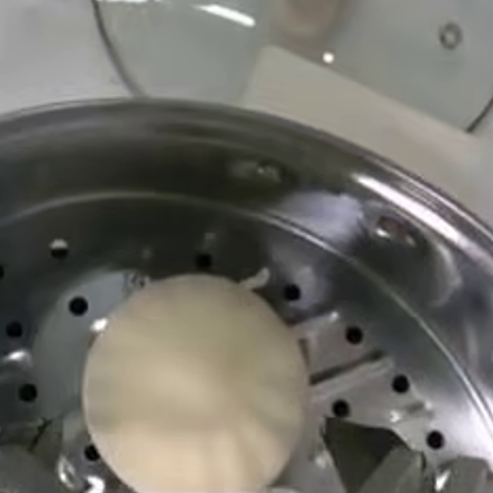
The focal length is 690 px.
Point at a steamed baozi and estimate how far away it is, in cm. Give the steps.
Position in the image: (194, 389)
Endpoints: (82, 384), (309, 384)
Size in the image = 309 - 82 = 227 px
Actual size ~ 7.2 cm
Distance from the camera = focal length * actual size / size in the image = 690 * 7.2 / 227 = 21.9 cm
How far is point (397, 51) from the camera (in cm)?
43.5
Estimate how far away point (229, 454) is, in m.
0.207
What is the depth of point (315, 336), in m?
0.255
